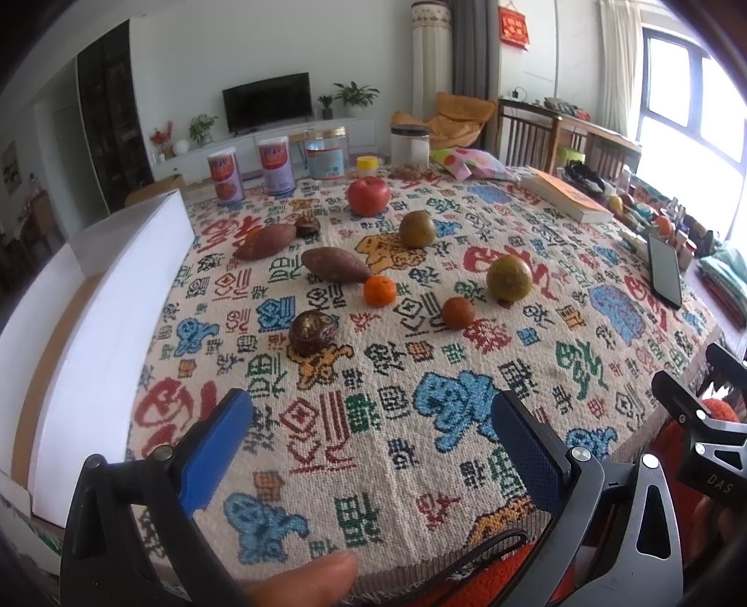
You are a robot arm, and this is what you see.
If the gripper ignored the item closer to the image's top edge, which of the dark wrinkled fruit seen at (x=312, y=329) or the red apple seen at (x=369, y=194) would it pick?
the dark wrinkled fruit
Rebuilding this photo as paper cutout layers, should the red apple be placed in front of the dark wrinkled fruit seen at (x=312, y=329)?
no
